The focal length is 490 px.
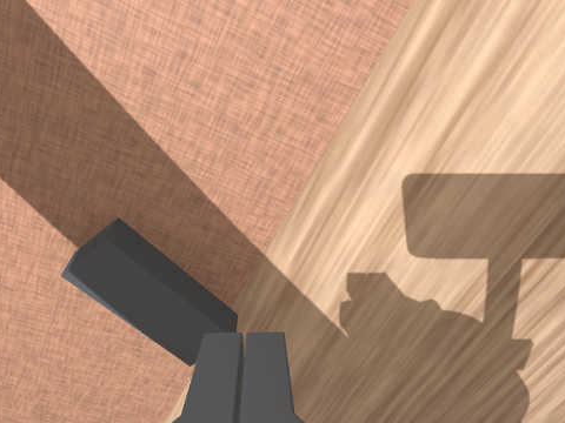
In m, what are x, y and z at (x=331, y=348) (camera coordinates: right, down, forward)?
(0.030, 0.084, 0.301)

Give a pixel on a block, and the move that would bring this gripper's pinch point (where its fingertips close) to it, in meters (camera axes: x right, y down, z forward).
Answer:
(148, 290), offset (-0.058, 0.006, 0.129)

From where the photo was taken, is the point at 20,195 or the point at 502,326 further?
the point at 502,326

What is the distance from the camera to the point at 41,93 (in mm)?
212

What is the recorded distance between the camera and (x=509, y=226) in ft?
0.818

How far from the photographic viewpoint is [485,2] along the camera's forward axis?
0.624 ft

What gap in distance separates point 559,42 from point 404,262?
12.5 centimetres

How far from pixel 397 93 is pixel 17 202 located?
0.187 meters

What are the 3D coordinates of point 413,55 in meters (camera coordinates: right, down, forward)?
(0.054, -0.064, 0.202)

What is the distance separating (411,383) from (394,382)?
0.011 meters

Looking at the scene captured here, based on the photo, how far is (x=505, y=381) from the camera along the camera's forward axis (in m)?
0.318

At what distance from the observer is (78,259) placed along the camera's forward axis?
0.244m

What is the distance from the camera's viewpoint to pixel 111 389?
32.2 centimetres

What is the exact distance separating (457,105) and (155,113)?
0.132m

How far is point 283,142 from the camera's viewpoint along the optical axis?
0.224m

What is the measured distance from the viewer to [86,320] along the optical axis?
28.7 cm

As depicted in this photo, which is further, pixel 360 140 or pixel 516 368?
pixel 516 368
